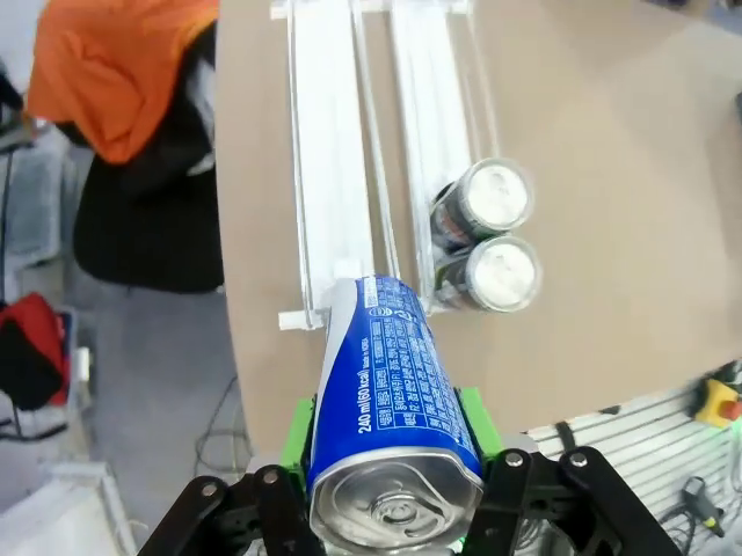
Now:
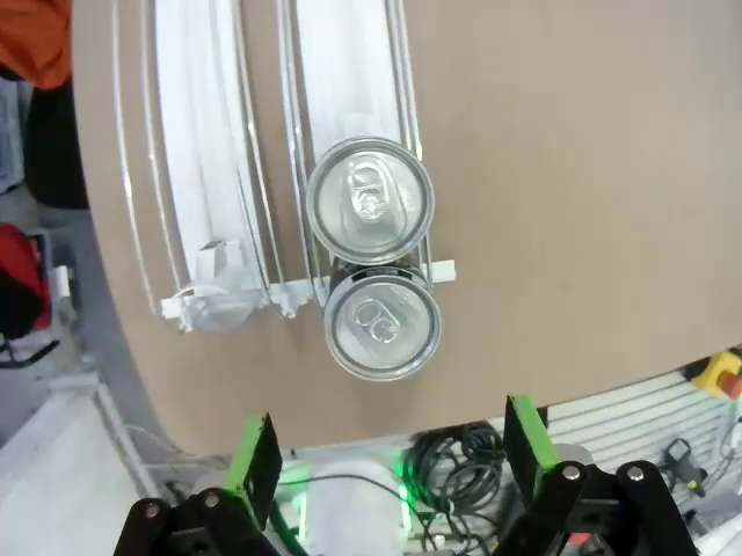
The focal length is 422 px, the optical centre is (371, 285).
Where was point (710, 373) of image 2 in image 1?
[710, 405]
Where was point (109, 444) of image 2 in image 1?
[108, 536]
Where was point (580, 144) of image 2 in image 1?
[590, 205]
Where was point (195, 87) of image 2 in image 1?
[332, 149]
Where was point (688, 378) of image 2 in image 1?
[692, 416]
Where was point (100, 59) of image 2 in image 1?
[249, 117]
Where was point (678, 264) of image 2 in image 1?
[670, 292]
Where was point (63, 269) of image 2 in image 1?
[85, 351]
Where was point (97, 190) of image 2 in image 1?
[235, 218]
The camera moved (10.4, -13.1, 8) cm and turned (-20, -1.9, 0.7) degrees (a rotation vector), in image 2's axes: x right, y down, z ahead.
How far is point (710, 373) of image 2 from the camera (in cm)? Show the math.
Match in image 1: (710, 405)
Lens distortion: too large to triangulate
Depth by eye: about 49.4 cm
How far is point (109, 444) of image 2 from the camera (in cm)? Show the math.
Match in image 1: (108, 536)
Lens distortion: too large to triangulate
Depth by eye: about 134.9 cm
